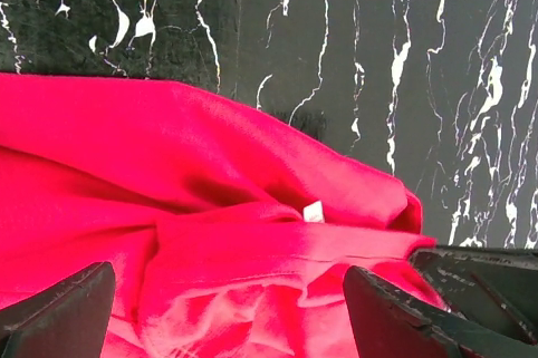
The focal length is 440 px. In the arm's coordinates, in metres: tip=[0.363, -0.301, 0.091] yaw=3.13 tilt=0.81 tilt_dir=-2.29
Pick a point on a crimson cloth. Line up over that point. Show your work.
Crimson cloth: at (18, 181)
Going straight down, the gripper lands at: (170, 239)
Offset right in the image ≈ -0.052 m
Offset up in the image ≈ 0.025 m
Image right, in the arm's axes = (cos(yaw), sin(yaw)) = (cos(3.13), sin(3.13)) = (-1.000, 0.012)
Image up, in the arm's axes = (-sin(yaw), cos(yaw)) = (-0.012, -1.000)
Move = offset right · image right + offset up · image up = -0.052 · (-1.000, 0.012) + 0.025 · (-0.012, -1.000) = (0.052, -0.026) m
New position = tip + move = (0.363, -0.301) + (0.052, -0.026) = (0.415, -0.327) m
Length of the move = √(0.052² + (-0.026)²) = 0.058 m
Lined up before the move (within 0.02 m)? 0.058 ≥ 0.02, so no
